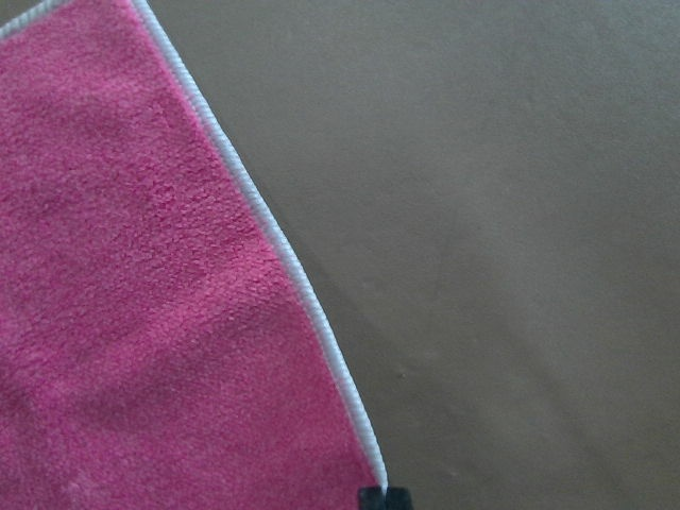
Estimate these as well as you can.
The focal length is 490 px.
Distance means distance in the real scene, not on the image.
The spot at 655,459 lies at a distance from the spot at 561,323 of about 2.3 inches.
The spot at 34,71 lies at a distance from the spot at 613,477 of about 10.7 inches.
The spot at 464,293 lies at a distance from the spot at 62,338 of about 6.2 inches.
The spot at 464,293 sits 7.2 inches from the camera.
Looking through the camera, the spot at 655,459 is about 7.0 inches away.
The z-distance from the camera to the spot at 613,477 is 7.0 inches.
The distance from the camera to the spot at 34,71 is 7.8 inches.
